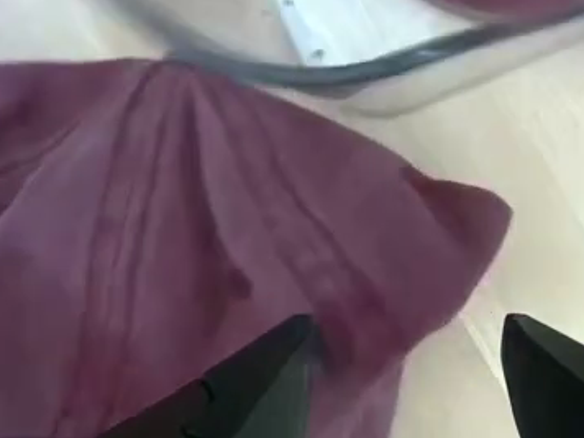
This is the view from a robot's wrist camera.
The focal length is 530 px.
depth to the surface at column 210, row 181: 14.0cm
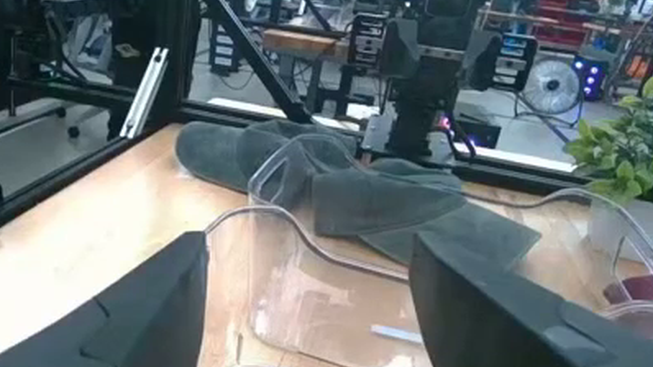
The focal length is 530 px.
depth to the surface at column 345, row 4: 259.9cm
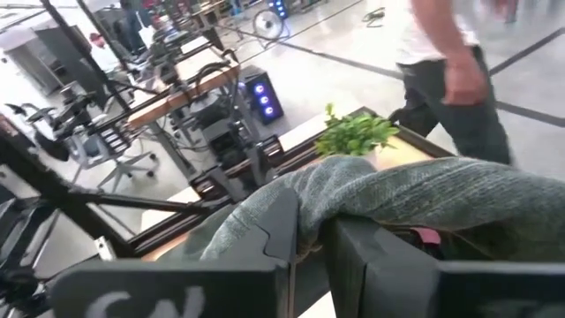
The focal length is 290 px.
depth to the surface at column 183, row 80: 204.1cm
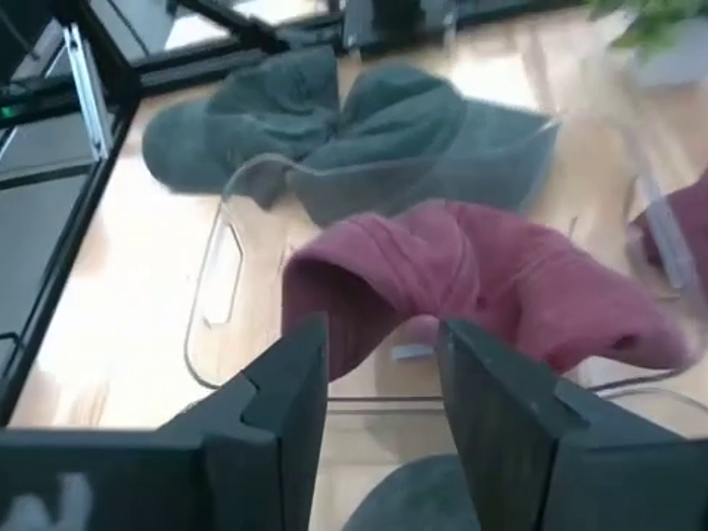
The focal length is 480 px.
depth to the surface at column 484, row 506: 8.6cm
